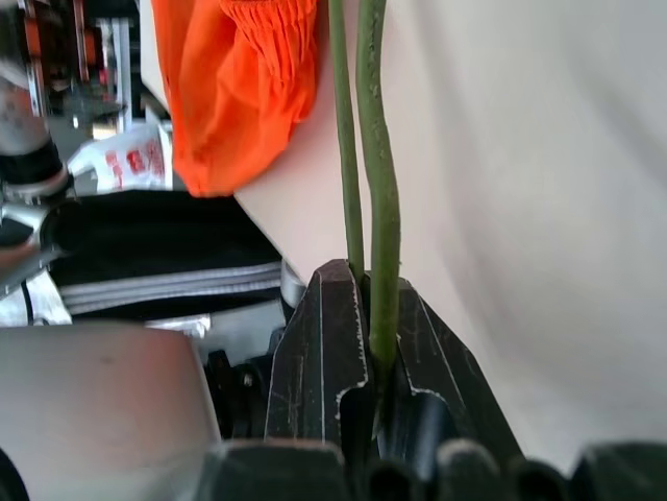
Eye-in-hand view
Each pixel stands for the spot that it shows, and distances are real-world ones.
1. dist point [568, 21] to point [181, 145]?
293 mm
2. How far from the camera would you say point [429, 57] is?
132 mm
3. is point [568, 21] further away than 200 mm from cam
No
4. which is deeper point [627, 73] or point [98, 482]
Point [98, 482]
